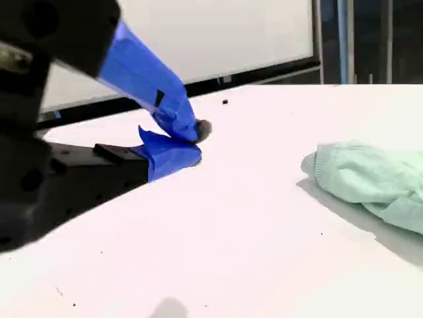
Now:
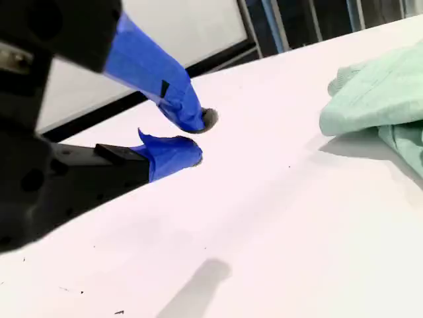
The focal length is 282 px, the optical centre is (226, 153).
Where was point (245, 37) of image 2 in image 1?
[311, 54]
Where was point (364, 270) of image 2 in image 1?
out of view
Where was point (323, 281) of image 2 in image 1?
out of view
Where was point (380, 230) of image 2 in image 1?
out of view
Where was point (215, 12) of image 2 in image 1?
[289, 24]
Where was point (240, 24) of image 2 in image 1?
[309, 40]
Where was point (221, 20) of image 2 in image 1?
[293, 32]
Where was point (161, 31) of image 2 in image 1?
[231, 31]
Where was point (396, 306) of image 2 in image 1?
out of view
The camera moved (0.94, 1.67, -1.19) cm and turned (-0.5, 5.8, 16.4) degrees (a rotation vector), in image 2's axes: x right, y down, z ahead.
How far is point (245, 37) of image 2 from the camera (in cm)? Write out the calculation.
Same point in image 1: (311, 54)
Lens distortion: too large to triangulate
Depth by eye ≈ 118.5 cm
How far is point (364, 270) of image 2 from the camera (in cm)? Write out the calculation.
Same point in image 1: out of view, so can't triangulate
Depth by eye ≈ 9.8 cm
